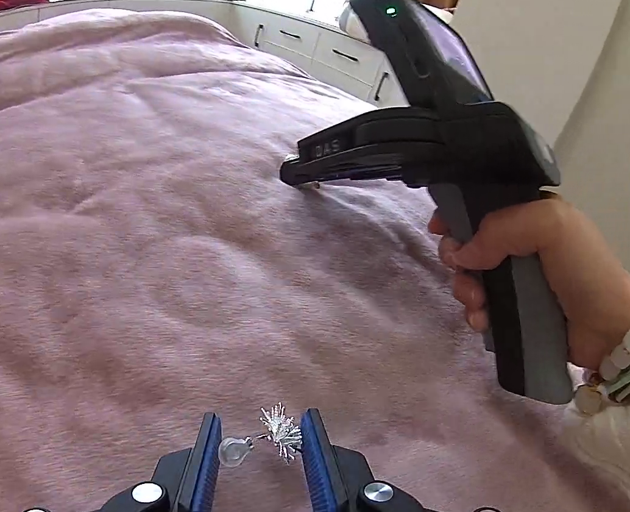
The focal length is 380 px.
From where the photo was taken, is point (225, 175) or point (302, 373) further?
point (225, 175)

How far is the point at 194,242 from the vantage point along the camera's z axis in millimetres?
199

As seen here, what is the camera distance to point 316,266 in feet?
0.684

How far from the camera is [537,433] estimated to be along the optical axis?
0.166 m

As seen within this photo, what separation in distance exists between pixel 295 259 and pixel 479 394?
126 mm

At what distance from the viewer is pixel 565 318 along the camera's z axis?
139 mm

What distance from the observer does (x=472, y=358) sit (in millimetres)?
197

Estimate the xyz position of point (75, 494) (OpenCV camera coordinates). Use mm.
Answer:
(-80, 79, 88)

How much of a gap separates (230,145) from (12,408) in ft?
0.814

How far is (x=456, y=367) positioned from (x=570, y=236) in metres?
0.097

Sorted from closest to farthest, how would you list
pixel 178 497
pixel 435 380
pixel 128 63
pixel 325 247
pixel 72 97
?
pixel 178 497
pixel 435 380
pixel 325 247
pixel 72 97
pixel 128 63

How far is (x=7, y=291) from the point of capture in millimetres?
137

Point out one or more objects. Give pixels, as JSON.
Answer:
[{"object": "clear backing", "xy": [234, 449]}, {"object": "silver spiky earring", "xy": [279, 432]}]

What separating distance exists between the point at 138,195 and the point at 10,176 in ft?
0.365

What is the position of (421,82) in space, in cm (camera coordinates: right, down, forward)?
(4.6, -7.4, 14.1)

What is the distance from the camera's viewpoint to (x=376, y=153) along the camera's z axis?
0.150 meters

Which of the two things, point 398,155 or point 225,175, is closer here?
point 398,155

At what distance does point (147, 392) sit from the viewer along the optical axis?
0.128 m
